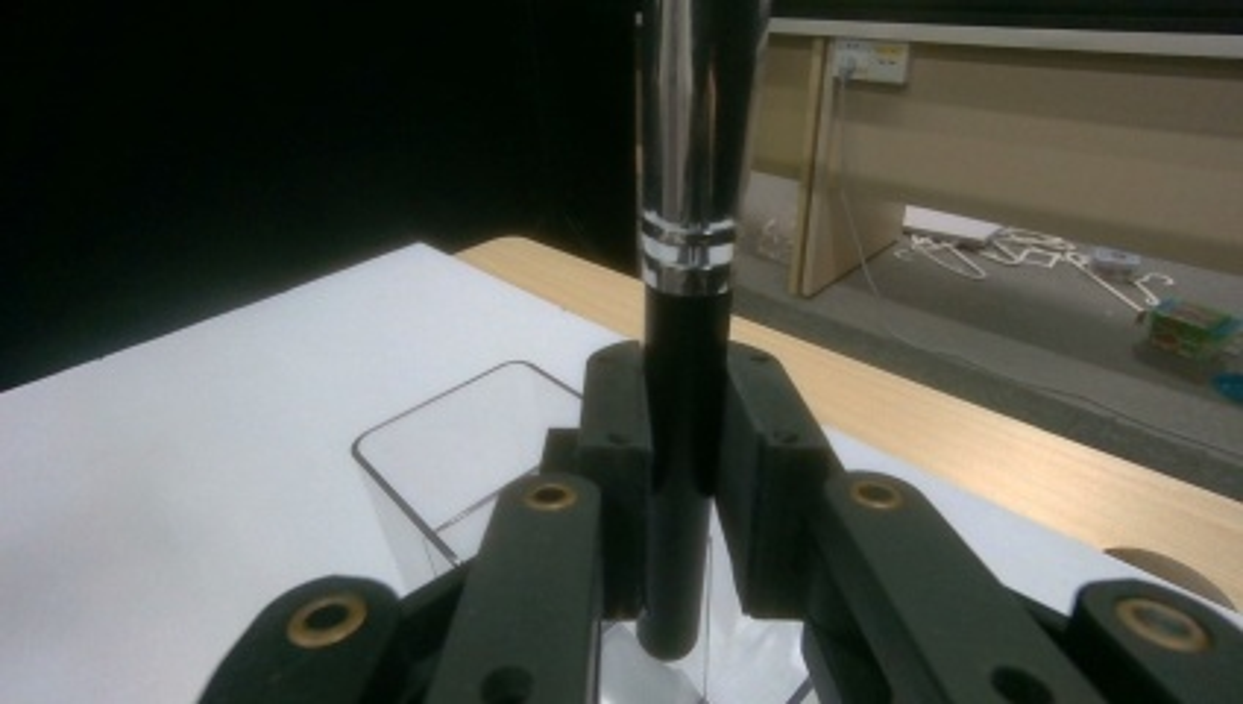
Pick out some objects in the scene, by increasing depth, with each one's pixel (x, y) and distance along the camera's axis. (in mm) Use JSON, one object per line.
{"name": "white power outlet", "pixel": [886, 63], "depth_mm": 1375}
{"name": "green box", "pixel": [1188, 330], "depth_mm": 1507}

